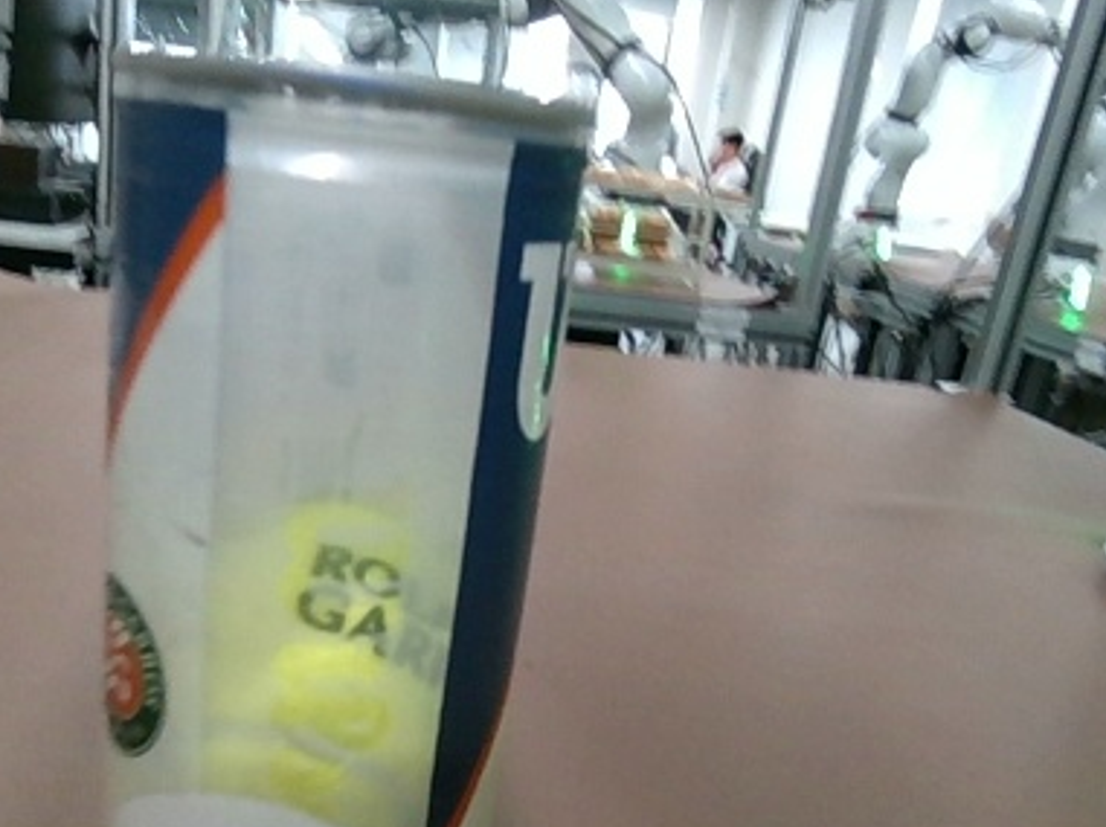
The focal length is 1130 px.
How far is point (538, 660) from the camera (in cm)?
48.7
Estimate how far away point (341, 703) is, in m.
0.17
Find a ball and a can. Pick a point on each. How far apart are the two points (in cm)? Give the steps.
Ball: pixel (329, 648), depth ≈ 17.1 cm
Can: pixel (323, 306), depth ≈ 15.3 cm
Offset in the image plane ≈ 4.8 cm
Depth offset = 17.1 − 15.3 = 1.8 cm
Total distance = √(offset in the image plane² + depth offset²) = √(4.8² + 1.8²) = 5.1 cm
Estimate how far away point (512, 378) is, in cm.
16.5
